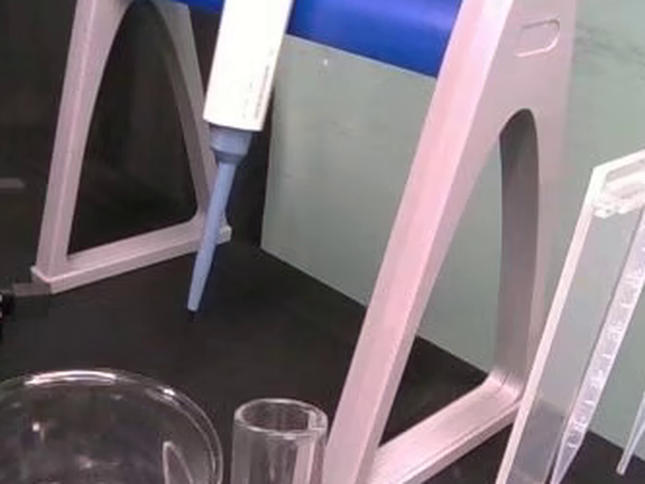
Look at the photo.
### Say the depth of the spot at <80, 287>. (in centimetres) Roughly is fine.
55

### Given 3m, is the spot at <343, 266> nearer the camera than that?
Yes

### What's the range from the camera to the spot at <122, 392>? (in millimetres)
260

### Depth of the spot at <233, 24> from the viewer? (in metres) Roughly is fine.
0.35

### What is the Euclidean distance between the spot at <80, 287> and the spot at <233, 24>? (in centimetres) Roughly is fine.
27

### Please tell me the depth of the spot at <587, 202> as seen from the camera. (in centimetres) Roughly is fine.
30

